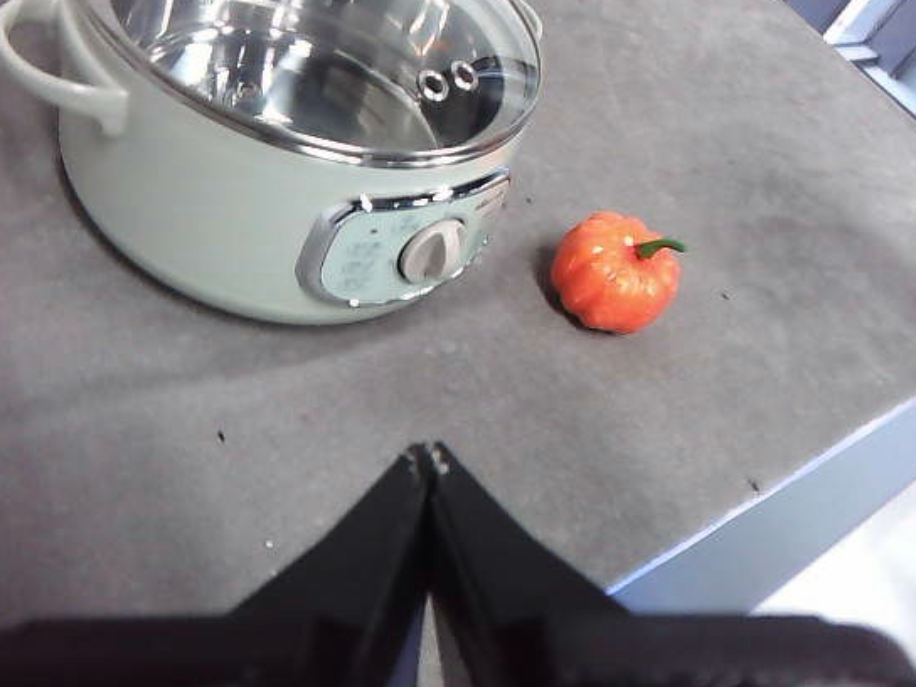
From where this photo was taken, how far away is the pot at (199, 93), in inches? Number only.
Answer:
12.3
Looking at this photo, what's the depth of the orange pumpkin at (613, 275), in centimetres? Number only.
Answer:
47.5
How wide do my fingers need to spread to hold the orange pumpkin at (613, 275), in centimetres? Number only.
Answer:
7.8
